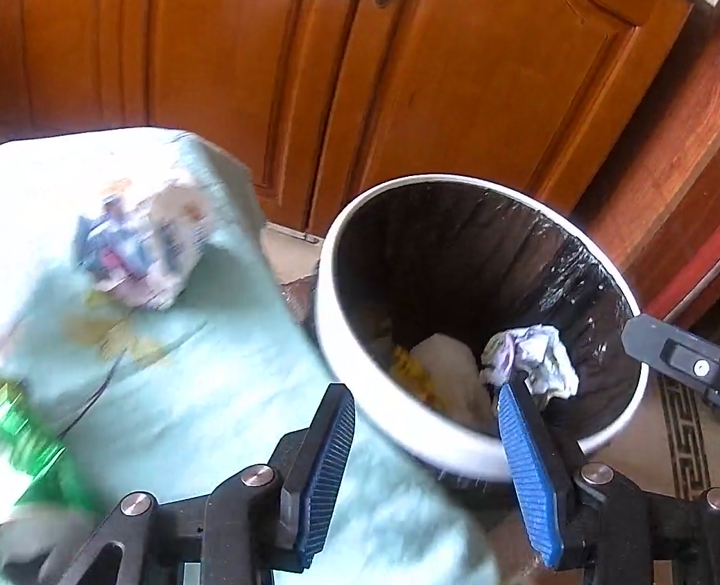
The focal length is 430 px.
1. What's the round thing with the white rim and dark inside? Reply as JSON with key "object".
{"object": "trash bin"}
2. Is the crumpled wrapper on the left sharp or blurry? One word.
Blurry
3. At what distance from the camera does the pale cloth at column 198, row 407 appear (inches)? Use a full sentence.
From the viewpoint of this photo, the pale cloth at column 198, row 407 is 6.7 inches away.
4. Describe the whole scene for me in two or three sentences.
A gripper with blue-padded jaws is over an open trash bin lined with a black bag, with some crumpled waste inside. To the left is a surface covered in a light teal cloth, with a crumpled printed wrapper and a shiny green item on it. Brown wooden cabinet doors are behind.
